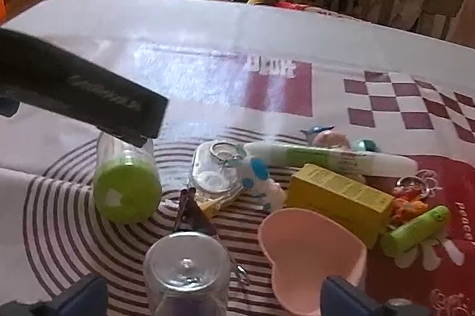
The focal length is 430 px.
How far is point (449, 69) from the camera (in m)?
0.56
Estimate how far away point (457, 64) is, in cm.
57.4
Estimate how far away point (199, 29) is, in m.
0.57
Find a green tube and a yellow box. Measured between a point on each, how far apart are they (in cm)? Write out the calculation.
Green tube: pixel (406, 236), depth: about 26.6 cm
Yellow box: pixel (359, 208), depth: about 27.0 cm
Offset across the image: about 4.0 cm
Depth offset = 27.0 - 26.6 = 0.4 cm
Distance = sqrt(offset across the image^2 + depth offset^2) = sqrt(4.0^2 + 0.4^2) = 4.0 cm
